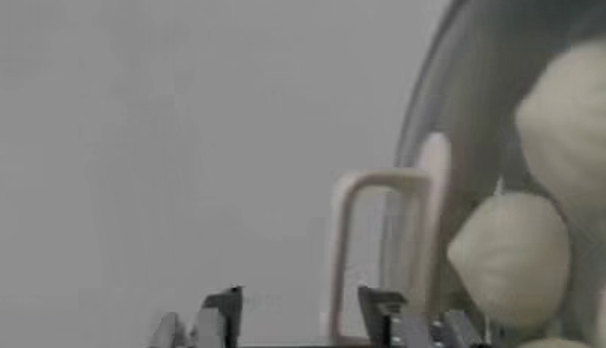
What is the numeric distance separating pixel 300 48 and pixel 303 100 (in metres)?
0.05

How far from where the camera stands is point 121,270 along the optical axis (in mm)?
501

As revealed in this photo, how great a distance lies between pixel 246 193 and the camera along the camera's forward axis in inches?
20.22

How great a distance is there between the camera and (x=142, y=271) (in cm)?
50.4

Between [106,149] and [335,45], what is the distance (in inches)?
10.24

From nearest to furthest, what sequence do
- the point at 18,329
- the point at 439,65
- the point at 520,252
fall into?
1. the point at 520,252
2. the point at 439,65
3. the point at 18,329

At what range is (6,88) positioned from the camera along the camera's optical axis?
0.49 meters

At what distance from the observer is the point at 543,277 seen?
263 millimetres

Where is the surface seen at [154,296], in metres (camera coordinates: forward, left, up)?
(0.505, 0.155, -0.127)

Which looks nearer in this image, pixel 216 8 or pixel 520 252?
pixel 520 252

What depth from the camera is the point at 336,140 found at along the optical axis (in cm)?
52.1

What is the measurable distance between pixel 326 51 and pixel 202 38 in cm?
12.9

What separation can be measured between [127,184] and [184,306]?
0.14 m

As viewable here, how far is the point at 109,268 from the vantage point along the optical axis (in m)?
0.50

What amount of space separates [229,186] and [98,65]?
0.598 feet

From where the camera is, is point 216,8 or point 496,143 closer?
point 496,143

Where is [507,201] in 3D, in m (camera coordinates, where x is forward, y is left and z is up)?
(0.294, -0.118, -0.016)

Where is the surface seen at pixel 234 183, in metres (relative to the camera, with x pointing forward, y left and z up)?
(0.513, 0.072, -0.010)

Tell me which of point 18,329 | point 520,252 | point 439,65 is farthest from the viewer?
point 18,329

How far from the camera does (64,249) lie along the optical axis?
49.5 cm

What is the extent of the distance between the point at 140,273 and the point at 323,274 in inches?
7.48

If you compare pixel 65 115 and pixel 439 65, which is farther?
pixel 65 115

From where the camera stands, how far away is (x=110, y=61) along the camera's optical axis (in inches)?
19.62
